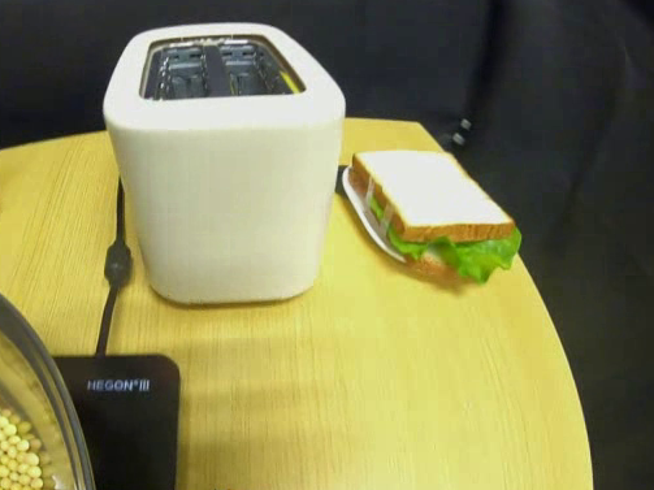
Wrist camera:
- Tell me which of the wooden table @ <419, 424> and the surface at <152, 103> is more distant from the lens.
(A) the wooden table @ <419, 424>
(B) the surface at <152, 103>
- A
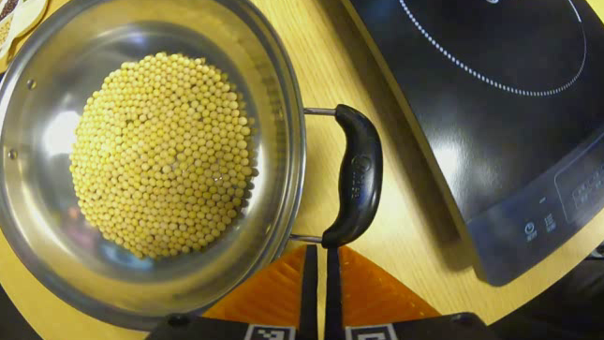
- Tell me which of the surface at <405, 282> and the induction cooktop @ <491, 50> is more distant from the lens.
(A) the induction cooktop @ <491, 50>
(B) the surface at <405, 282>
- B
